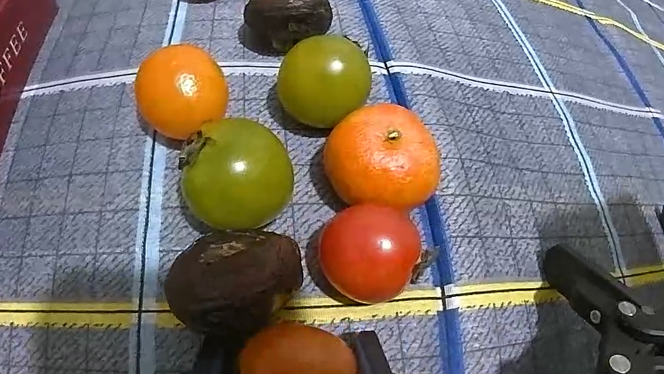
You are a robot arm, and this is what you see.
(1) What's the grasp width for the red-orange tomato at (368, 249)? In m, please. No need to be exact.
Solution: 0.03 m
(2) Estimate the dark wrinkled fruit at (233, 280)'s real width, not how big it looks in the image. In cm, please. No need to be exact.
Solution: Just about 4 cm.
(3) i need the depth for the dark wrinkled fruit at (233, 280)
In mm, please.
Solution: Around 108 mm.
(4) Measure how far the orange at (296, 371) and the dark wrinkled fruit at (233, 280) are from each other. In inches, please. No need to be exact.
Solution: Looks like 1 in.
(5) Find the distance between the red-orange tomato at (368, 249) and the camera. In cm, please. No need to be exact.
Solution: 12 cm, roughly.
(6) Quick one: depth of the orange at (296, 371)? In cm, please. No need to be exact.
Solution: The camera is 10 cm from the orange at (296, 371).
